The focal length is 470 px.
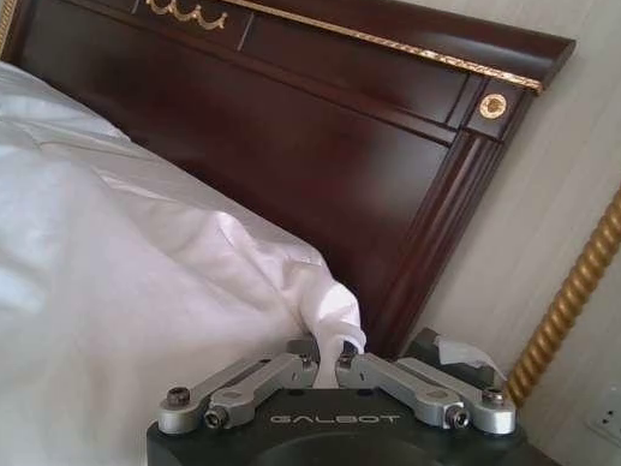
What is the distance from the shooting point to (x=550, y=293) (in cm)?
83.1

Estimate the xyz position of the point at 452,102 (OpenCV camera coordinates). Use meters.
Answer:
(0.265, -0.244, 0.890)

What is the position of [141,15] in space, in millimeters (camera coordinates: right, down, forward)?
(-510, -657, 1401)

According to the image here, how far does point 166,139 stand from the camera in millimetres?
1316

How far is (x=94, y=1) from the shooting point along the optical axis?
1540 mm

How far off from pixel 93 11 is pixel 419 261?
4.524ft

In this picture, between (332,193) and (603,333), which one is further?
(332,193)

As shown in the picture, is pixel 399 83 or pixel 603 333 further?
pixel 399 83

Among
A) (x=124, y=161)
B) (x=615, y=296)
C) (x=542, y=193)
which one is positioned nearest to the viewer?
(x=615, y=296)

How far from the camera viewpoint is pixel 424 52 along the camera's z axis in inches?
35.90

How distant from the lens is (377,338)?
0.927m

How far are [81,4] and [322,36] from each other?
1020 mm

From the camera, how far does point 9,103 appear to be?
1.126 meters

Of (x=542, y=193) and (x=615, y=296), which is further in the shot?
(x=542, y=193)

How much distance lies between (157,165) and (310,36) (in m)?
0.454

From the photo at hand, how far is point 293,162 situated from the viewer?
42.62 inches

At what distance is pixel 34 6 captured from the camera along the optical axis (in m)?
1.751

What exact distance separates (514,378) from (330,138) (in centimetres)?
59.3

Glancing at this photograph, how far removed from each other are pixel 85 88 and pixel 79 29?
22.1 cm

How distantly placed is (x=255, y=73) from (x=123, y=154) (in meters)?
0.382

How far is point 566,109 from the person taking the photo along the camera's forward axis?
83.3 centimetres

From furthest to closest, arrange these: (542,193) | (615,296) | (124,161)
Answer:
(124,161) → (542,193) → (615,296)

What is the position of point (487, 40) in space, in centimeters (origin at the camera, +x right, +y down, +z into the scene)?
(31.2, -34.2, 84.4)
